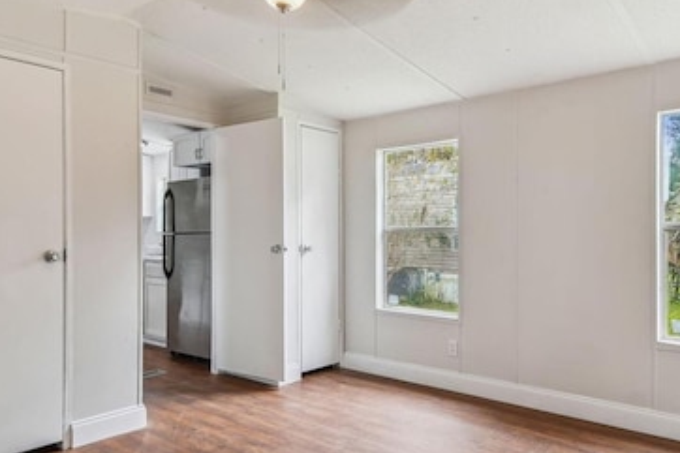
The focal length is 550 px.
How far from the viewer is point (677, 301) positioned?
3.28 metres

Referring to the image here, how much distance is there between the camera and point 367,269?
4.87m

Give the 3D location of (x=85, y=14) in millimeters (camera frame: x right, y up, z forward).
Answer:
(-1503, 1256, 3256)

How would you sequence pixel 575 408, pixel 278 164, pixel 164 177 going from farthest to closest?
pixel 164 177, pixel 278 164, pixel 575 408

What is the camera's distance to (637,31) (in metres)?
2.89

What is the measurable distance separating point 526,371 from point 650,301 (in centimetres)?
99

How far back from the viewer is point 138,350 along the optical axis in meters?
3.53

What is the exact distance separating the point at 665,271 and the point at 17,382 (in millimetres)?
3816

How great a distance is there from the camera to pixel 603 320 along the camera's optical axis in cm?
351

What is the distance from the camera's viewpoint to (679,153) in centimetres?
328

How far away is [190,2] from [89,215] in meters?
1.38

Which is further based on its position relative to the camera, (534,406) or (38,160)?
(534,406)

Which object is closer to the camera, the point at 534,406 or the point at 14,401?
the point at 14,401

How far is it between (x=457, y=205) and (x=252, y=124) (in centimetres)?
182

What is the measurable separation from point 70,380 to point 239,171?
83.8 inches

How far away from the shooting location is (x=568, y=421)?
3.55 metres

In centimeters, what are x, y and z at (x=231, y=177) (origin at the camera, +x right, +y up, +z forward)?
(-93, 42, 474)

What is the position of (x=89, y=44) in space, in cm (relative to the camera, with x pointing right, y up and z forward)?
(-149, 109, 328)

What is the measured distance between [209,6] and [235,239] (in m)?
2.15

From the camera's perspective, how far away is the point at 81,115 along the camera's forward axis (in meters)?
3.27

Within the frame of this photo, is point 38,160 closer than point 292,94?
Yes

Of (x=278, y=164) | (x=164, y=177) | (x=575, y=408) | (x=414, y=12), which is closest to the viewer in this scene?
(x=414, y=12)

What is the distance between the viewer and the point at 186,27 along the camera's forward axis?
3373 mm
